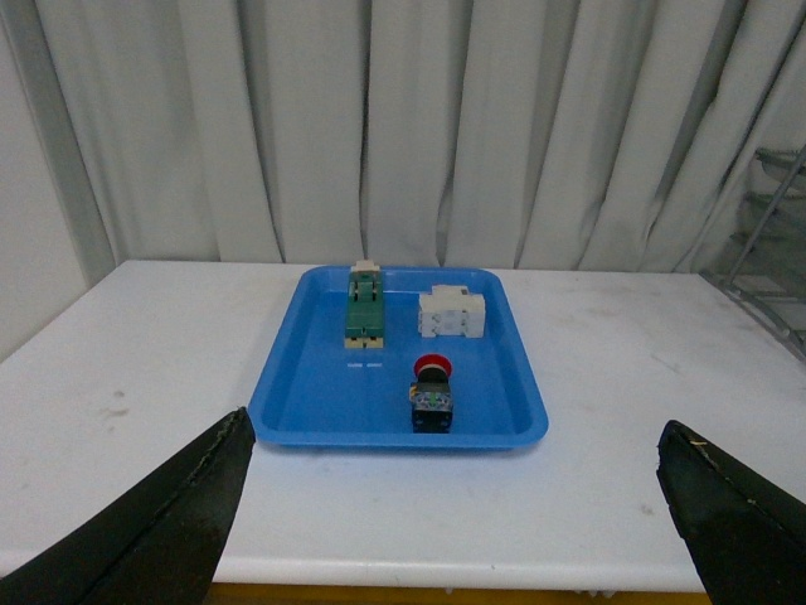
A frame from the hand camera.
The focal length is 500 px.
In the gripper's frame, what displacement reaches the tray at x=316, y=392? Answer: Left: 0.094 meters / down: 0.252 meters / forward: 0.315 meters.
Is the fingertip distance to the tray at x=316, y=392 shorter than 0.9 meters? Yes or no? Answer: Yes.
